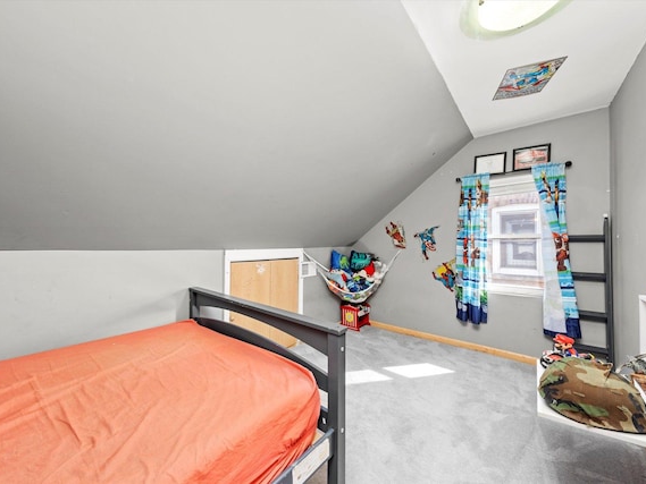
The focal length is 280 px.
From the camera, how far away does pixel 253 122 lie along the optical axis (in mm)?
1402

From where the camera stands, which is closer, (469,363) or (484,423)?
(484,423)

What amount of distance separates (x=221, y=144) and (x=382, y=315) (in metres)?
2.92

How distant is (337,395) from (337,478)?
317 mm

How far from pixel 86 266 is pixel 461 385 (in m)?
2.70

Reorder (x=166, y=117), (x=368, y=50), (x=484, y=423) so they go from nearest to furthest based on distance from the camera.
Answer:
(x=166, y=117) < (x=368, y=50) < (x=484, y=423)

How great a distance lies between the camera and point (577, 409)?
103cm

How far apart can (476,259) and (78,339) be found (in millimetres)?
3201

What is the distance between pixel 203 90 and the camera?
1.16 m

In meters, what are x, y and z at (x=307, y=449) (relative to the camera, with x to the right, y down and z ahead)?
(-0.06, 0.74, 0.99)

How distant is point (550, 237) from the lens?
2481 millimetres

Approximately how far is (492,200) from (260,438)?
2.99 meters

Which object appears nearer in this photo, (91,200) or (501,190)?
(91,200)

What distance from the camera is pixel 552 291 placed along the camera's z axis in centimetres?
247

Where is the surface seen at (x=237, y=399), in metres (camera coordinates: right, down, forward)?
(-0.29, 0.54, 0.93)

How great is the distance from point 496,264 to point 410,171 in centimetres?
131

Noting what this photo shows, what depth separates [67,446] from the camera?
721mm

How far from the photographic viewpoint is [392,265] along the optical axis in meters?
3.50

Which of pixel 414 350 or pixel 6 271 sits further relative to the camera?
pixel 414 350

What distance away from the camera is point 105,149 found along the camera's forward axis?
114cm

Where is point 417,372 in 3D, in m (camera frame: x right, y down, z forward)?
(0.80, 1.11, 2.38)

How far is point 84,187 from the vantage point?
123 cm

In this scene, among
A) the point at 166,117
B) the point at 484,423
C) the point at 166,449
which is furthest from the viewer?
the point at 484,423
